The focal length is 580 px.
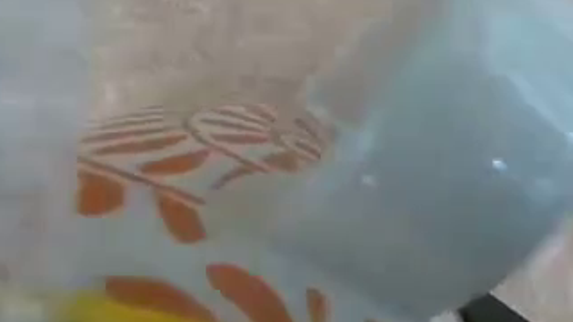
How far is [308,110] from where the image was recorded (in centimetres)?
13.4

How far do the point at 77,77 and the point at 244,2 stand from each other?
4.2cm

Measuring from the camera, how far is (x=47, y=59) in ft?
0.465

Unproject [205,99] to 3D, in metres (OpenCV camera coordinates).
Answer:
(-0.018, -0.014, 0.139)

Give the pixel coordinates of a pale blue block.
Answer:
[471,160]

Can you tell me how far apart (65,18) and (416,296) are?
102 mm

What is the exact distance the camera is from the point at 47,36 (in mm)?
141

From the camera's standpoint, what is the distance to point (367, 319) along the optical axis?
0.253 ft

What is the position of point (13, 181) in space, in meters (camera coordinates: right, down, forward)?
(-0.064, 0.005, 0.146)

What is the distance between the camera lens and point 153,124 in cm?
13.2

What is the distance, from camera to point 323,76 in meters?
0.134

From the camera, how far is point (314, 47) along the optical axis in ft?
0.445

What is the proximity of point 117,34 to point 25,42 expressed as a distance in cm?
2.1

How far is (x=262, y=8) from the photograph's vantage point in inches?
5.41
